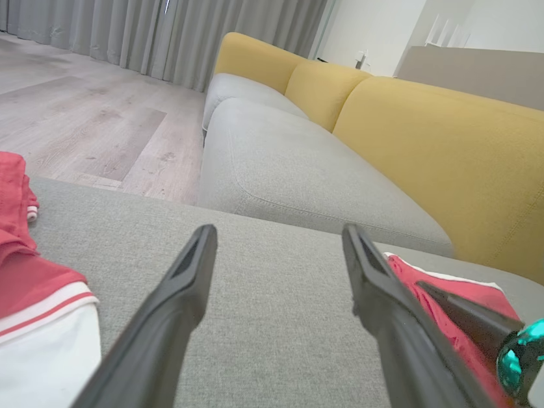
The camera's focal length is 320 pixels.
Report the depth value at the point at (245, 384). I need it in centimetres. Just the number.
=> 18.5
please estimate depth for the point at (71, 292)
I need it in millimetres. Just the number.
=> 190
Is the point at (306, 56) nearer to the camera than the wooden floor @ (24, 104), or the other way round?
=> wooden floor @ (24, 104)
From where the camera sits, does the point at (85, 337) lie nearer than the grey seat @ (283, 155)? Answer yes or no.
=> yes
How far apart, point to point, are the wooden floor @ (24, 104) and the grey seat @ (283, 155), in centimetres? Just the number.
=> 143.1
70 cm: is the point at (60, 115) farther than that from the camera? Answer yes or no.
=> yes
